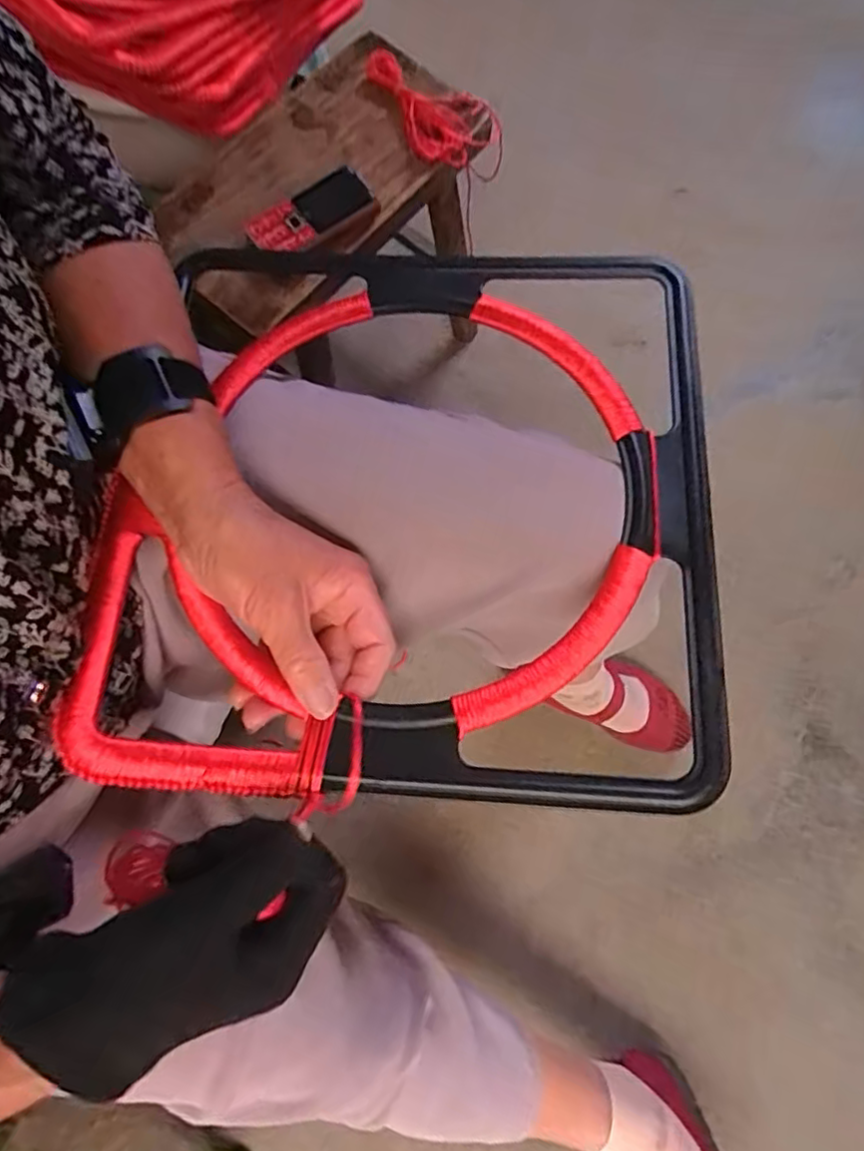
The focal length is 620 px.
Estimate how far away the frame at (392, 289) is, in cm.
34.6
